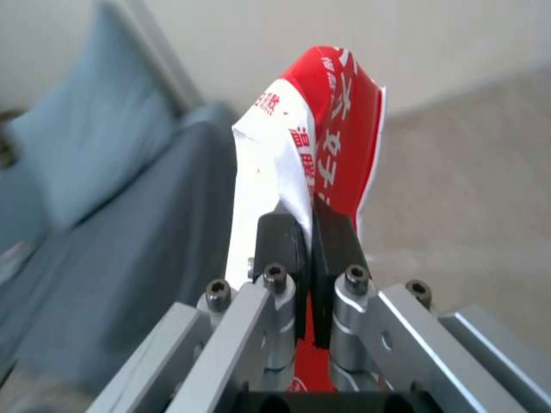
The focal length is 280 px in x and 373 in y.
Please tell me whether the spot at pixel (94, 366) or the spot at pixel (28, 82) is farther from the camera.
the spot at pixel (28, 82)

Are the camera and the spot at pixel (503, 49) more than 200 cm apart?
no

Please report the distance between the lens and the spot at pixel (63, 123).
about 106.5 cm

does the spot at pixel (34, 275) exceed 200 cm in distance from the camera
no

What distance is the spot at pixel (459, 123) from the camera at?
about 77.3 cm

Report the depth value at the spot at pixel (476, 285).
about 54.7 cm

